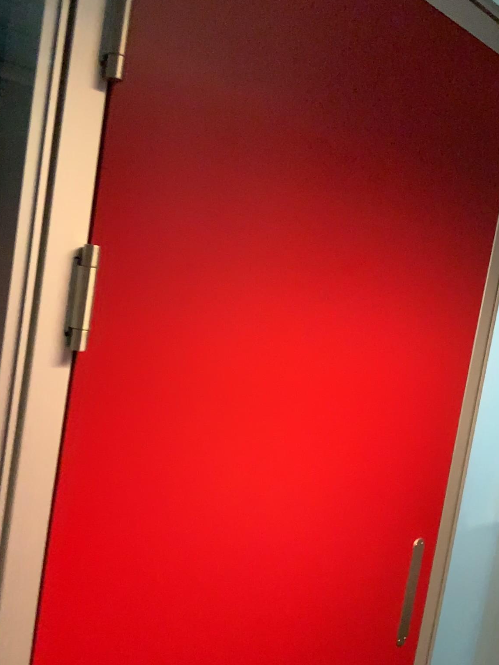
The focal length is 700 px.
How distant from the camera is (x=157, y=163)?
0.84 metres

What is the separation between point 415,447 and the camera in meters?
1.37

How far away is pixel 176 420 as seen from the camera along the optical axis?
93 centimetres

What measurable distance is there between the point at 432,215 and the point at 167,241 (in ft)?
1.98

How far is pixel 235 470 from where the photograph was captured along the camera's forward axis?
103 cm

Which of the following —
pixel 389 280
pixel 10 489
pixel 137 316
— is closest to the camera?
pixel 10 489

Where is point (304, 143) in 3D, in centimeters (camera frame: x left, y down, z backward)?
(-8, -27, -101)

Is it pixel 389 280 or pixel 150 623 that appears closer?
pixel 150 623

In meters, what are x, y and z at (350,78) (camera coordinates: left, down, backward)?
(-0.15, -0.38, -1.05)

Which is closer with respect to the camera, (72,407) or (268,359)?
(72,407)

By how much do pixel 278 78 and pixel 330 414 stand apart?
538mm

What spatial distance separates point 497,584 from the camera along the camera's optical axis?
192 centimetres

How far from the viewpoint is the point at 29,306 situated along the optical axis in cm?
76

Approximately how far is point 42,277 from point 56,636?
0.44 m

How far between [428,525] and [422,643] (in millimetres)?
295

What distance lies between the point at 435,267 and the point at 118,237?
2.32 feet

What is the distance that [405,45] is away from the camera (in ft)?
3.72

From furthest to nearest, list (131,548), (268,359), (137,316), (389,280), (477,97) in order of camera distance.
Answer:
(477,97), (389,280), (268,359), (131,548), (137,316)

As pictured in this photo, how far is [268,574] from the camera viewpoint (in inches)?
44.2

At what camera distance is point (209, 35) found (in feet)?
2.81

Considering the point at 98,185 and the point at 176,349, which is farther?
the point at 176,349

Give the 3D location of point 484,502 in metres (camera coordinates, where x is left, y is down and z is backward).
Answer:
(-0.66, 0.48, -1.95)

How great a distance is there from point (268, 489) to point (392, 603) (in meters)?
0.52
